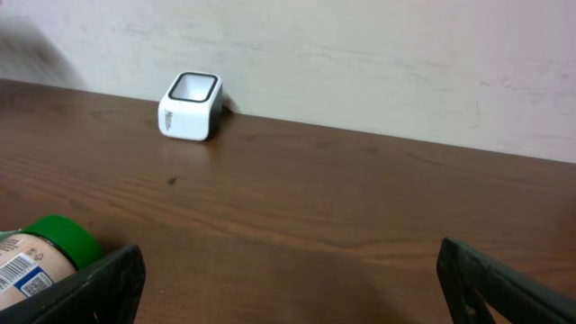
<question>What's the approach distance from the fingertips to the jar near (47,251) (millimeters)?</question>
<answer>91 mm</answer>
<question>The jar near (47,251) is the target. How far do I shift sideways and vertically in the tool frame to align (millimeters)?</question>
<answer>174 mm left and 77 mm down</answer>
